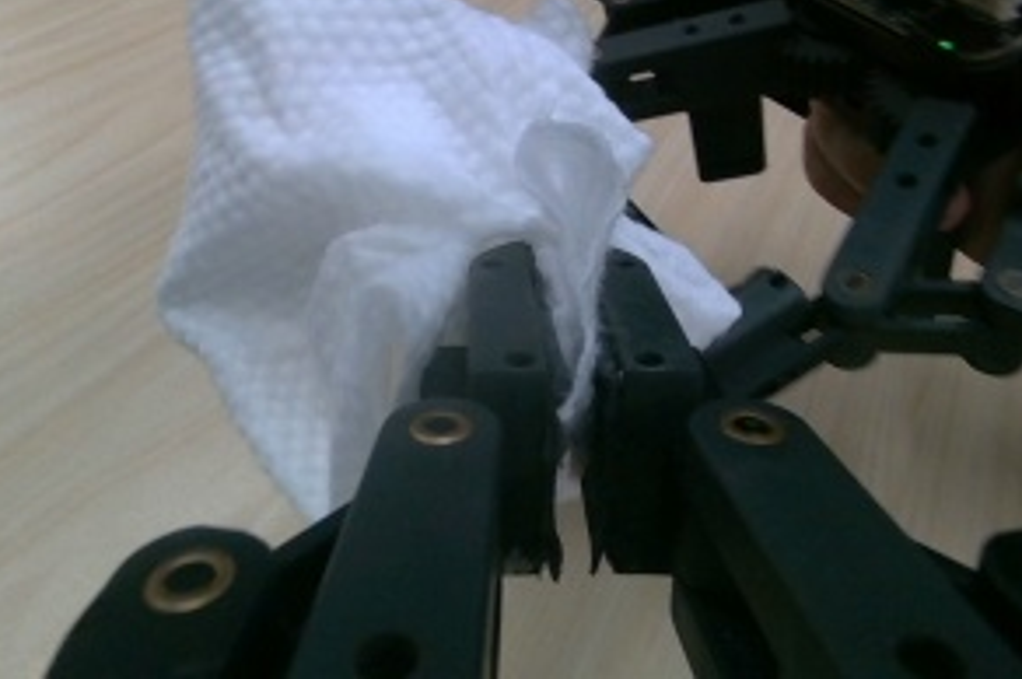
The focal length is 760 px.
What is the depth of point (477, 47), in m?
0.120
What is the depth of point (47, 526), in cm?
17.8
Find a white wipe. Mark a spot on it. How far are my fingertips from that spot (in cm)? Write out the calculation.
Where the fingertips would meet: at (548, 302), depth ~ 11.2 cm
White wipe: at (351, 187), depth ~ 10.3 cm
Ahead = object depth - fingertip depth = 10.3 - 11.2 = -0.9 cm
Right of the fingertips ~ -2.8 cm
Down from the fingertips ~ -1.6 cm
Total distance = sqrt(ahead**2 + right**2 + down**2) = sqrt((-0.9)**2 + (-2.8)**2 + (-1.6)**2) = 3.3 cm
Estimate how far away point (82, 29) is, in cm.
30.0
